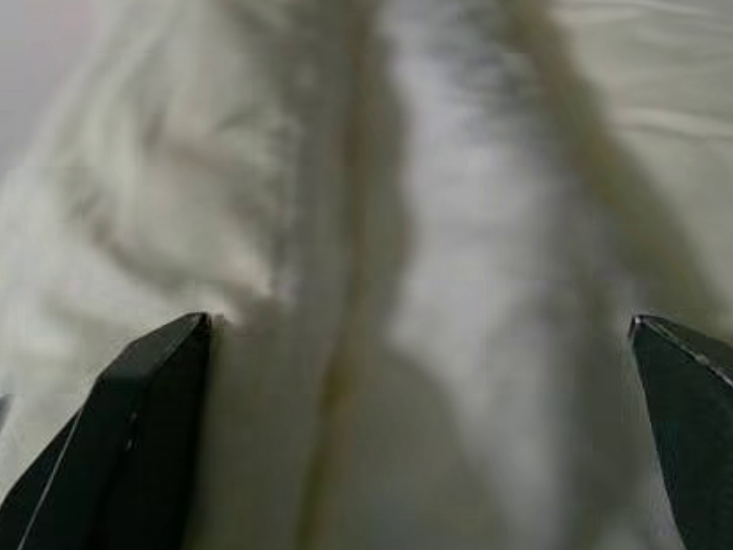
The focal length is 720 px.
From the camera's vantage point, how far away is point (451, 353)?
12.4 cm

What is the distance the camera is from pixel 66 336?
0.411 feet

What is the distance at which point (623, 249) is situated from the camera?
0.14 metres

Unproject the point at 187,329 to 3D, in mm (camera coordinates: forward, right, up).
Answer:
(104, -26, -8)

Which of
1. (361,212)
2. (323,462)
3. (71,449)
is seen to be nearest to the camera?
(71,449)

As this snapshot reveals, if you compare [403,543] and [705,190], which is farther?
[705,190]

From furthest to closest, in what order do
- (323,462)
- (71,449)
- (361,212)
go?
(361,212) > (323,462) > (71,449)

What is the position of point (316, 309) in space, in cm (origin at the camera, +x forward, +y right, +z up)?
(12.3, -0.9, -0.6)

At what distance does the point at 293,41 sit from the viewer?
0.18 metres

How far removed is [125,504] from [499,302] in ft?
0.23

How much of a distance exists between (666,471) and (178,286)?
0.08 meters

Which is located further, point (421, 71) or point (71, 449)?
point (421, 71)

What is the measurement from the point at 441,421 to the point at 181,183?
0.07 metres

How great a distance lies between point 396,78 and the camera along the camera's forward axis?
0.18 metres

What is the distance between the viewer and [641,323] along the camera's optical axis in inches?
4.04

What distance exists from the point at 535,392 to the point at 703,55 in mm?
119

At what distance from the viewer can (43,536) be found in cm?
6.9

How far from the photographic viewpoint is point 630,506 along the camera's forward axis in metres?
0.10

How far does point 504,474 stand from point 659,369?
0.03 m

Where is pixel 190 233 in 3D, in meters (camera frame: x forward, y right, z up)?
(0.138, -0.034, 0.008)

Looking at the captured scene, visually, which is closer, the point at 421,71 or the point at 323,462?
the point at 323,462

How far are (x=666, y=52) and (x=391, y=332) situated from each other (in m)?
0.12

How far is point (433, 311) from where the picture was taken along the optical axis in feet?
0.43
